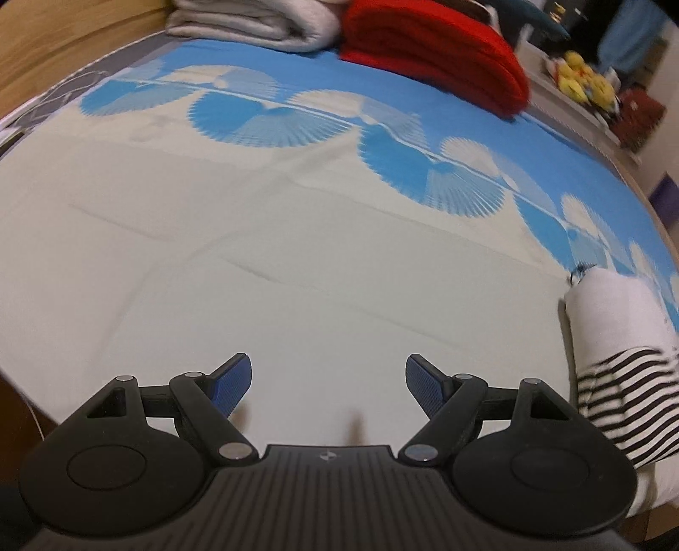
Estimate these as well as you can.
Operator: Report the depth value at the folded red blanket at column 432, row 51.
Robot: 645 mm.
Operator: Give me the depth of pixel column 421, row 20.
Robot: 569 mm.
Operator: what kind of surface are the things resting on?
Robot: they're on a bed covered with a sheet.
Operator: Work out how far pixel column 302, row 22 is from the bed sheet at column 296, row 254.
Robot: 708 mm.
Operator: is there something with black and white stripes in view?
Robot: yes, there's a striped fabric item at the right side.
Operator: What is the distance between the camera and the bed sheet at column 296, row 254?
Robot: 319 mm.
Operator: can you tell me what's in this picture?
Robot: a gripper's black jaws with blue pads reach over a bed with a white and blue patterned sheet, with folded blankets at the far end and a striped cloth item on the right.
